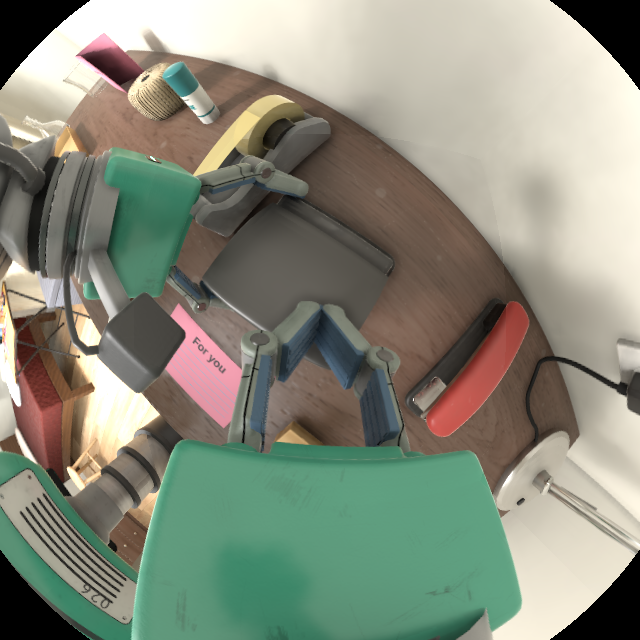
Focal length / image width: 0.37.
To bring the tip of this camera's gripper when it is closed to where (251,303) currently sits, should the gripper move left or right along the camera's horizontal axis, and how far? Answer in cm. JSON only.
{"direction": "left", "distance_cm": 4.2}

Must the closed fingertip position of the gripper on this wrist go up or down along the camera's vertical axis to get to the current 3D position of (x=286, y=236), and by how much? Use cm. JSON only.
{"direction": "up", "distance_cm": 6.2}

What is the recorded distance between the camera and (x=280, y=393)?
228mm

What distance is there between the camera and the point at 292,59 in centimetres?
13.3

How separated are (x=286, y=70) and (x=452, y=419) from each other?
38.5 centimetres

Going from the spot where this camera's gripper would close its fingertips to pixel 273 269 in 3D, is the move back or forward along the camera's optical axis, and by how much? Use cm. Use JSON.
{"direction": "forward", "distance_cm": 2.2}

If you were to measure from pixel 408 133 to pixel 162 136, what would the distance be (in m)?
0.304

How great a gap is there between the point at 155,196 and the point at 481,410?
1.104 feet

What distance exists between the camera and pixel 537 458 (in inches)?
7.94

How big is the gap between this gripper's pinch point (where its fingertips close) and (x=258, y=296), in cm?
4.6

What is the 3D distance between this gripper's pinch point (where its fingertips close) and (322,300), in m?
0.029

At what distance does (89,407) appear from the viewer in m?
1.247

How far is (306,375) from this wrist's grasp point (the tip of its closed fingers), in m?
0.109

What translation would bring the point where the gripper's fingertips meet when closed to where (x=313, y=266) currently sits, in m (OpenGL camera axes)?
(-0.003, 0.040, -0.026)

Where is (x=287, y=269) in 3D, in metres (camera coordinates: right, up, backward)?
(-0.021, 0.033, -0.150)

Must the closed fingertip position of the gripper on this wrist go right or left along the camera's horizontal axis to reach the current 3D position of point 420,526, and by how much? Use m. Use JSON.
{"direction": "right", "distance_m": 0.020}

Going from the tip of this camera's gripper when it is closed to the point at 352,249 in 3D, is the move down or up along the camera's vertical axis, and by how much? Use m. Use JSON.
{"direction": "up", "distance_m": 0.057}

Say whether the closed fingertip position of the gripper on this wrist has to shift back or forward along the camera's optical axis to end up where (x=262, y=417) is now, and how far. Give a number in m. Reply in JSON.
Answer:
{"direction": "back", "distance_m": 0.064}

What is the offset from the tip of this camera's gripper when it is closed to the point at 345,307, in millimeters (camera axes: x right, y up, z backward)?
(17, 13, -24)

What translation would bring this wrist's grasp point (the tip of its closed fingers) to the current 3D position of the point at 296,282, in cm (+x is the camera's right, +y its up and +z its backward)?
(-1.4, 2.9, -2.2)
